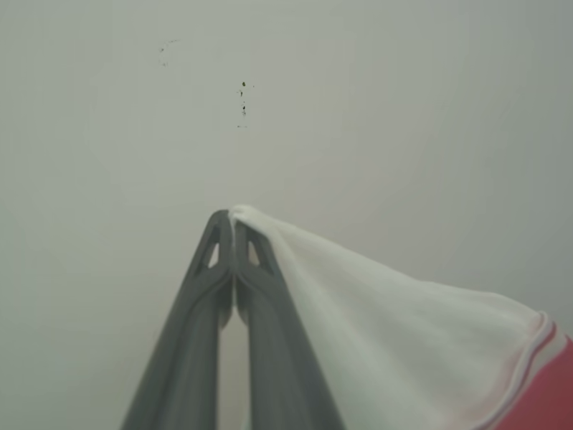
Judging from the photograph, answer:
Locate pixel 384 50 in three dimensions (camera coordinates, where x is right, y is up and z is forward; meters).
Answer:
(0.134, 0.225, 0.482)

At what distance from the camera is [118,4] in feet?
1.314

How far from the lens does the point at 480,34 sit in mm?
502

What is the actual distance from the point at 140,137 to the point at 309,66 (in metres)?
0.242

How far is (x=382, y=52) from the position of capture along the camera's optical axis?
0.481 m

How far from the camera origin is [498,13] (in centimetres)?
50.5

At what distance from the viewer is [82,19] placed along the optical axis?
394mm

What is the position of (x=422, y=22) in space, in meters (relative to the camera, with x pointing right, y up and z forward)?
(0.188, 0.266, 0.487)

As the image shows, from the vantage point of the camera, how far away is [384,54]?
18.98 inches

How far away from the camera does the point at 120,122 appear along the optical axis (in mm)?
419

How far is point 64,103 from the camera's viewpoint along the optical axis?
40.1 centimetres

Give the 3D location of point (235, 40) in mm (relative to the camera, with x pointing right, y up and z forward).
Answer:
(-66, 227, 440)

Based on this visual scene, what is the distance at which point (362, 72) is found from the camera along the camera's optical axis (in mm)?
480

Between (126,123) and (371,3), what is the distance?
365mm

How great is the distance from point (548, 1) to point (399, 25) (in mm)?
245
